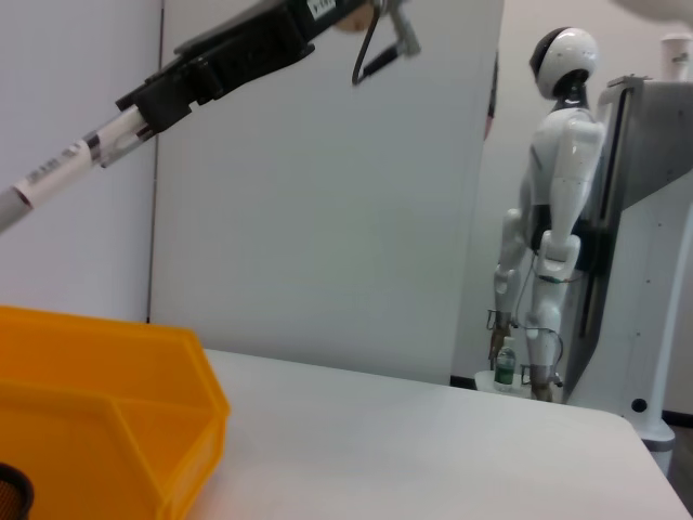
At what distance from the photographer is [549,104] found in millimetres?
2297

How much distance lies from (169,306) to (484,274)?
1784 millimetres

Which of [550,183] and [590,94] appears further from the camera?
[590,94]

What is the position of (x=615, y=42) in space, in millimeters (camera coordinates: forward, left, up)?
(2246, -930, 743)

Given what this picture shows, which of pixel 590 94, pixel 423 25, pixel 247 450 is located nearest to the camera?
pixel 247 450

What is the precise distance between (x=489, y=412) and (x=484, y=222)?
178.1cm

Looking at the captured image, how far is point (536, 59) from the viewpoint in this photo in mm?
1986

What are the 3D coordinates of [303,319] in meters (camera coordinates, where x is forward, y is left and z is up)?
(0.820, 0.045, -0.070)

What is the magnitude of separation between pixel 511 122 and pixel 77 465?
2188mm

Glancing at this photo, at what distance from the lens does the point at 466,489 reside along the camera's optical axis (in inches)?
21.64

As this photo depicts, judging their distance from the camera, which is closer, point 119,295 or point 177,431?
point 177,431

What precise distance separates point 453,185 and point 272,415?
12.96 inches

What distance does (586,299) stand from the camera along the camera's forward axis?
1.92 m

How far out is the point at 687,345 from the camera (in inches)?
102.82

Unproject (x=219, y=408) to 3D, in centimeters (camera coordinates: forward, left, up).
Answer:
(50.5, 9.2, -11.2)

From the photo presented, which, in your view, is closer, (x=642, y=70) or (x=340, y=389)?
(x=340, y=389)

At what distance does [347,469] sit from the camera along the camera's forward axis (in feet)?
1.84

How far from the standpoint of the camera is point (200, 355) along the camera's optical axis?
1.668 feet

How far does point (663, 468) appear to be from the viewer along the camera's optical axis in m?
2.00

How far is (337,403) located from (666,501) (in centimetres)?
31.4

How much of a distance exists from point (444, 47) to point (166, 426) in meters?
0.50

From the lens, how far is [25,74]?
1.807 feet

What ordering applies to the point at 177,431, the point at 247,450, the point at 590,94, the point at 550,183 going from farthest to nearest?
1. the point at 590,94
2. the point at 550,183
3. the point at 247,450
4. the point at 177,431
